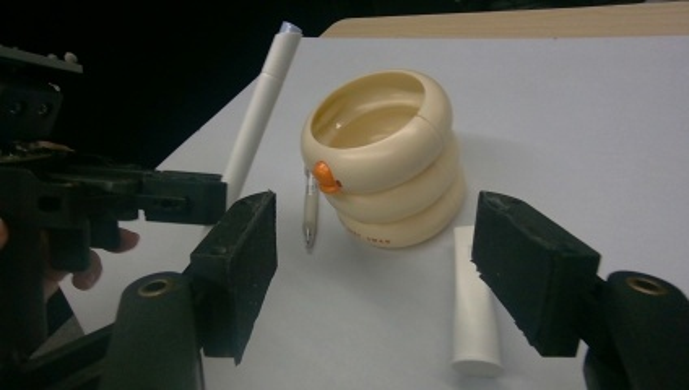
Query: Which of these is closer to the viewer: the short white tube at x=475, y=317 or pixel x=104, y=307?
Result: the short white tube at x=475, y=317
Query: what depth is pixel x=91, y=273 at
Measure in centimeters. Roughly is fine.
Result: 20 cm
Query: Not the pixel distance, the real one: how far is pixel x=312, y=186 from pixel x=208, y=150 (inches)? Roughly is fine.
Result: 8 in
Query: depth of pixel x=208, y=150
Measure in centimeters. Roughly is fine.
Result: 47 cm
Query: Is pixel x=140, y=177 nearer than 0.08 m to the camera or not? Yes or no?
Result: no
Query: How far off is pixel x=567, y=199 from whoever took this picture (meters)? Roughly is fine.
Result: 0.24 m
